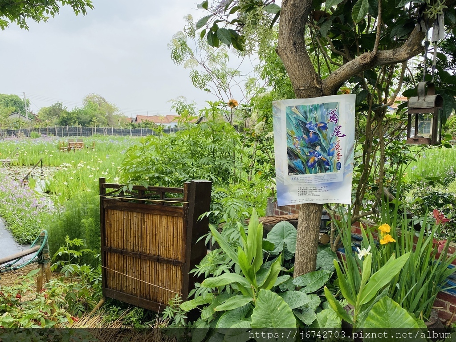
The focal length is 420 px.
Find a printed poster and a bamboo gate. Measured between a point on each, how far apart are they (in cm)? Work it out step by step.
Printed poster: pixel (315, 149), depth ≈ 280.5 cm
Bamboo gate: pixel (152, 241), depth ≈ 329.2 cm
Gap in the image plane ≈ 135.9 cm
Depth gap = 329.2 − 280.5 = 48.7 cm
Straight-line distance = √(gap in the image plane² + depth gap²) = √(135.9² + 48.7²) = 144.4 cm
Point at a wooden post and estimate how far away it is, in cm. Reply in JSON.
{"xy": [195, 229], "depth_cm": 307.6}
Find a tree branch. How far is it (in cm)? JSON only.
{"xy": [373, 61], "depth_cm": 247.1}
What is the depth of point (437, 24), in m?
2.297
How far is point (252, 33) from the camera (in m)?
2.970
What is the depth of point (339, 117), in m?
2.715
